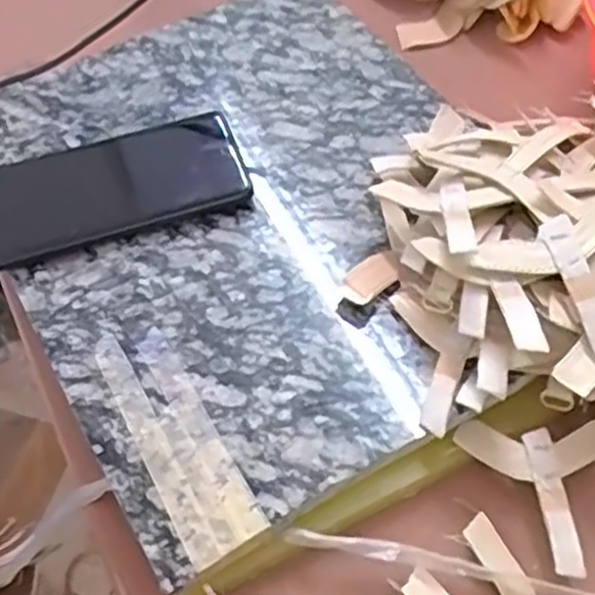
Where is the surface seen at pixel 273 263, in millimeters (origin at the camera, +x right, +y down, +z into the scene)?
(-14, -19, 447)

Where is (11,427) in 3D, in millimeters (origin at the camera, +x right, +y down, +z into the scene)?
(-421, 191, 1153)

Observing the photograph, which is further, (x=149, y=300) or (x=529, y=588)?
(x=149, y=300)

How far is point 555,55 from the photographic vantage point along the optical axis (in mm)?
609

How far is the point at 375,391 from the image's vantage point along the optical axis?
403 mm

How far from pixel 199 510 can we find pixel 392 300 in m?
0.151

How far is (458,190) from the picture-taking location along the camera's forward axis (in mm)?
416

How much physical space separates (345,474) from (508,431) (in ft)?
0.291

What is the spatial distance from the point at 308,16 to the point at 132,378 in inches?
11.95

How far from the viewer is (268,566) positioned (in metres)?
0.381

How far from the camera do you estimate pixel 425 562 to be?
0.373m

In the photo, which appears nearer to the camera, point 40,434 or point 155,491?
point 155,491

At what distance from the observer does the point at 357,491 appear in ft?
1.274

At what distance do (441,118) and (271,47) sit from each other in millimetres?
133

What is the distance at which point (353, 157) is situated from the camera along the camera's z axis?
1.615 ft

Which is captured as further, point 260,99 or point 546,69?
point 546,69

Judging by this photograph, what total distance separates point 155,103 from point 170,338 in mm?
178

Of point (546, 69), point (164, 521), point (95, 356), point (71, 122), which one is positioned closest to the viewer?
point (164, 521)

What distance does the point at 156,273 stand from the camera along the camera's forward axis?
44.1 centimetres

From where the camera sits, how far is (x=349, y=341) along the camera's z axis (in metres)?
0.419

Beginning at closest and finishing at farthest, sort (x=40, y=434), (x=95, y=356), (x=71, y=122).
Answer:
(x=95, y=356)
(x=71, y=122)
(x=40, y=434)

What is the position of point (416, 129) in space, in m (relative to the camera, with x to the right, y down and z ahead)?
(0.076, -0.107, 0.499)

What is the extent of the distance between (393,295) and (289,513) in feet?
0.431
